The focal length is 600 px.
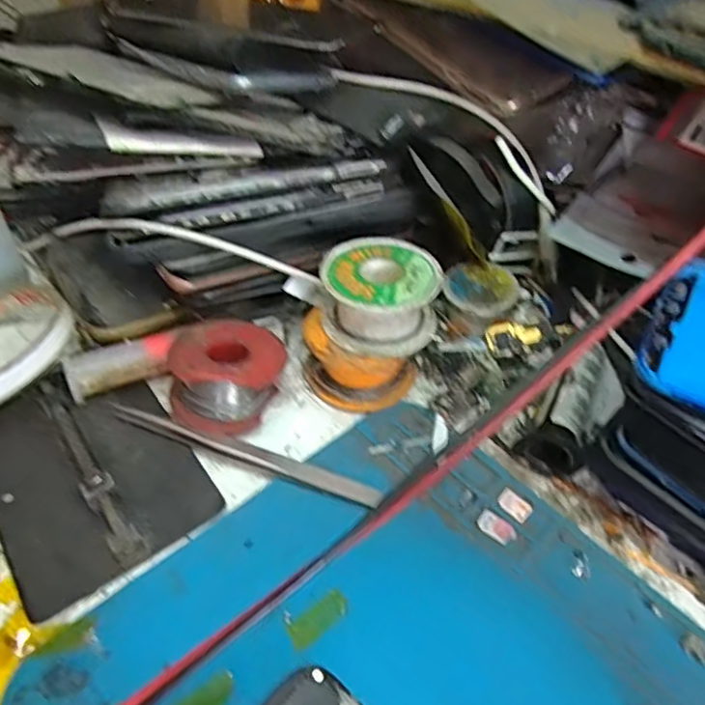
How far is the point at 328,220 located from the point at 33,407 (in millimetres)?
168

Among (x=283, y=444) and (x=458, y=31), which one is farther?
(x=458, y=31)

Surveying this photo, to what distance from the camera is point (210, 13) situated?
0.391 m

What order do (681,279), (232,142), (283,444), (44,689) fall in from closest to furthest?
(44,689), (681,279), (283,444), (232,142)

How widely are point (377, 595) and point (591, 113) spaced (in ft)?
0.921

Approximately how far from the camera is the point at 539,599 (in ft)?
0.728

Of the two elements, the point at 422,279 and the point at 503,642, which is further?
the point at 422,279

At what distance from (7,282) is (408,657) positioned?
0.291 m

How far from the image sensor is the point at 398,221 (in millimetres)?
329

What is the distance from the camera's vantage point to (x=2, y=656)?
0.678 ft

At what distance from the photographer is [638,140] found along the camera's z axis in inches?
13.74

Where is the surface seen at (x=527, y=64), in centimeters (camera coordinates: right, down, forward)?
(9.1, -14.9, 30.9)

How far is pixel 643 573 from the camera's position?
0.229 m

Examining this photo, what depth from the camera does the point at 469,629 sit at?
21.6 cm

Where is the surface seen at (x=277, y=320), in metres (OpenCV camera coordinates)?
(-0.040, -0.017, 0.320)

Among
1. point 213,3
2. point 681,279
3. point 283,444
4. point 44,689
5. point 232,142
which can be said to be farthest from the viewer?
point 213,3

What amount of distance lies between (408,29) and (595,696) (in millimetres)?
333

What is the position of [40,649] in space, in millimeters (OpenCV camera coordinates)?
(-108, 103, 207)

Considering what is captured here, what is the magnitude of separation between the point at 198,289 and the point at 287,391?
0.216ft

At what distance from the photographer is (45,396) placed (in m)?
0.269

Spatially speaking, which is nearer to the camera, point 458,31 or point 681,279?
point 681,279

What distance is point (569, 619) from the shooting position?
0.710 ft

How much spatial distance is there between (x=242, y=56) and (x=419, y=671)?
0.286 m
